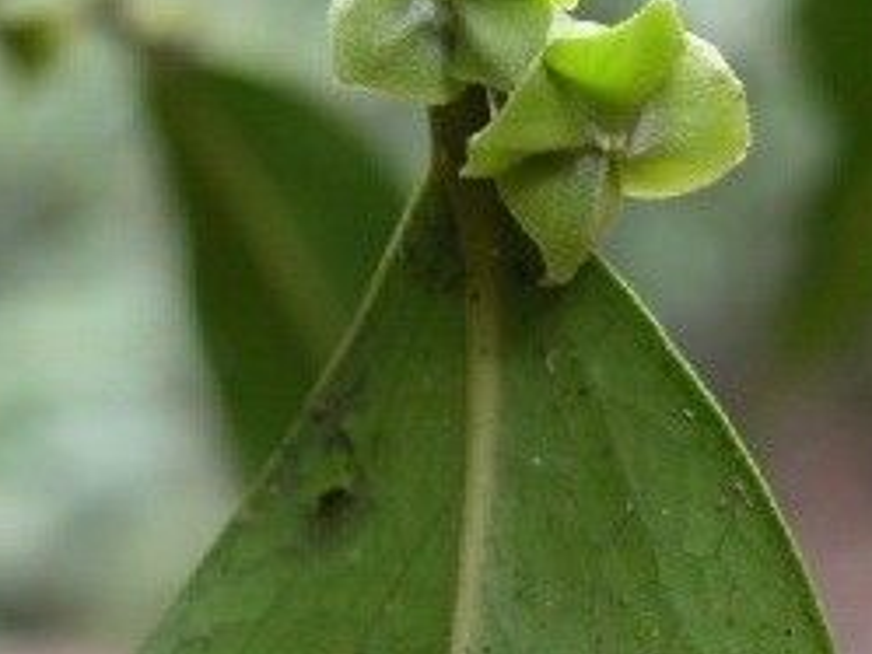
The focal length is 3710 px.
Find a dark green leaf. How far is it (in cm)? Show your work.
Position in the image: (267, 232)
Edge pixels: (239, 75), (260, 466)
Size in the image = sqrt((260 - 239)^2 + (466 - 75)^2) = 392 px
Real size: about 2.4 cm
Depth = focal length * real size / size in the image = 3710 * 2.4 / 392 = 22.7 cm
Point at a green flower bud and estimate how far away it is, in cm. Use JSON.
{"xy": [611, 131], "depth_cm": 12.2}
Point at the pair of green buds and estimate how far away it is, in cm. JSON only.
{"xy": [530, 57], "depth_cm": 12.3}
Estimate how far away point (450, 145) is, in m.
0.13
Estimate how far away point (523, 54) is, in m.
0.12
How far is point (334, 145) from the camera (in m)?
0.23
